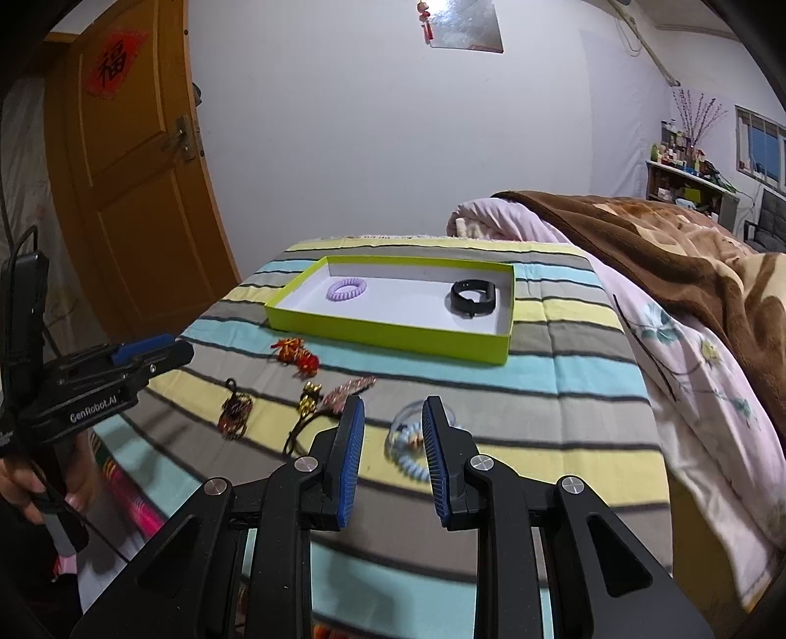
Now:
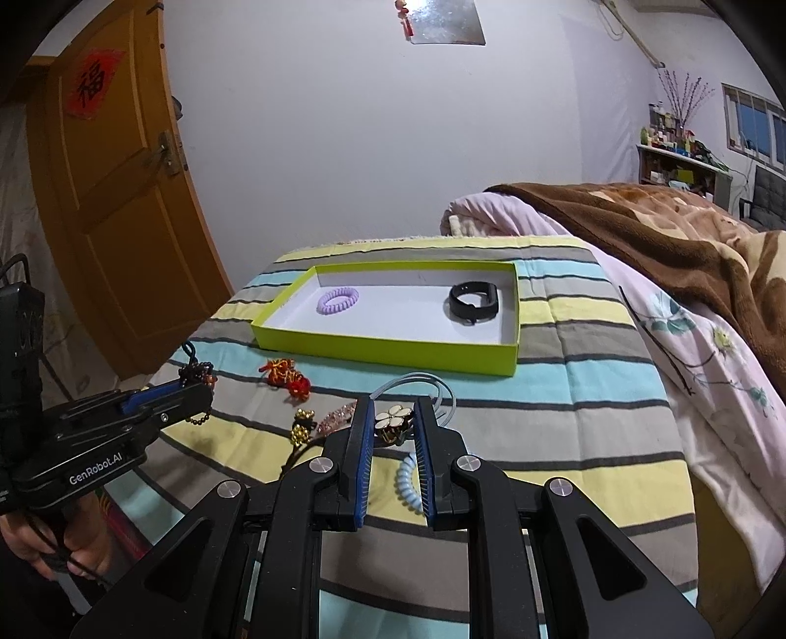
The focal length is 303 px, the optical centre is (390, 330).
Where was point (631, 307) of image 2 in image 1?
[623, 314]
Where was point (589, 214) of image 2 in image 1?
[591, 225]
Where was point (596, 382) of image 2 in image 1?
[581, 376]
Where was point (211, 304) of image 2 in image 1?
[218, 289]
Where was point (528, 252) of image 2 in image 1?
[528, 257]
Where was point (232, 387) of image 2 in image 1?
[243, 362]
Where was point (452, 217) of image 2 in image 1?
[459, 220]
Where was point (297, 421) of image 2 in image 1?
[306, 393]
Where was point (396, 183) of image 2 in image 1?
[407, 183]
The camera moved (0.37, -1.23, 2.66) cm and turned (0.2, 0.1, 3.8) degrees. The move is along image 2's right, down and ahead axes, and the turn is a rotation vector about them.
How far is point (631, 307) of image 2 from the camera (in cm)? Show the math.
Same point in image 1: (623, 314)
Lens distortion: too large to triangulate
Estimated depth ≈ 34.6 cm
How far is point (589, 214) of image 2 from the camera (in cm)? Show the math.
Same point in image 1: (591, 225)
Lens distortion: too large to triangulate
Estimated depth ≈ 54.4 cm
